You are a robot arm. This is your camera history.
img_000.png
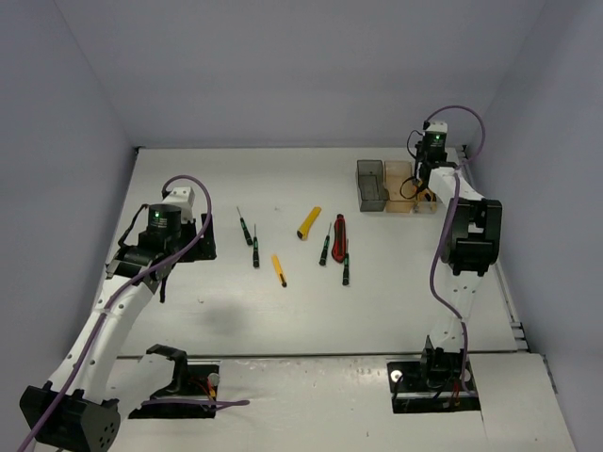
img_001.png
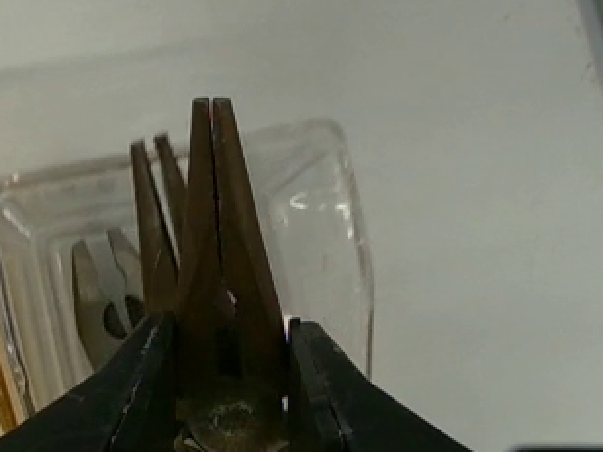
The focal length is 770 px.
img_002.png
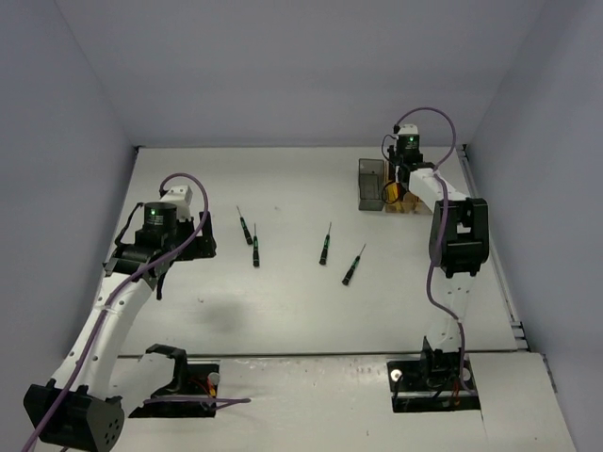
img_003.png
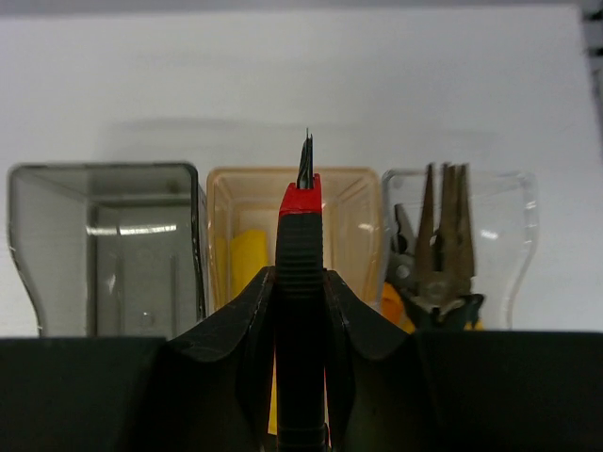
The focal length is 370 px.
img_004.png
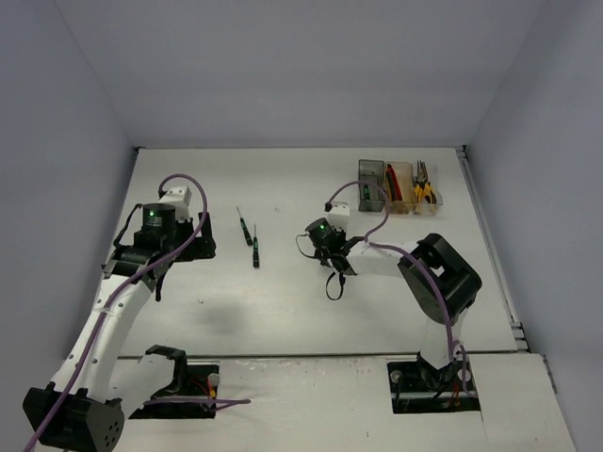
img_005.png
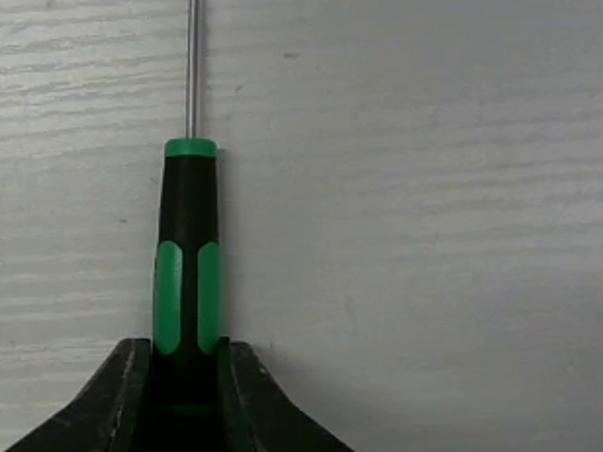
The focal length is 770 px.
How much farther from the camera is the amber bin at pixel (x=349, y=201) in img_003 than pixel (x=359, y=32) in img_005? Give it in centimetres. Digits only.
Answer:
6.2
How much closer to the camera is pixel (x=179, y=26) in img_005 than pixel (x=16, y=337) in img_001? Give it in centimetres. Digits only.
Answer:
5.2
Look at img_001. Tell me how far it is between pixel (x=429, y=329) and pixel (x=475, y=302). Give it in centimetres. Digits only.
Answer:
1.8
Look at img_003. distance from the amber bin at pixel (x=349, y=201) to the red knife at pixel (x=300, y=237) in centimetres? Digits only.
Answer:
9.8
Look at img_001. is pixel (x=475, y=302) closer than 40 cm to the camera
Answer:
yes
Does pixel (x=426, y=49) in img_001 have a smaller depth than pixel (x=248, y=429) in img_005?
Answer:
no
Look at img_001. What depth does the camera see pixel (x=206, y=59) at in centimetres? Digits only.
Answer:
23.5
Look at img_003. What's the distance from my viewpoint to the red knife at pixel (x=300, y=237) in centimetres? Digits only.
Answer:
12.1
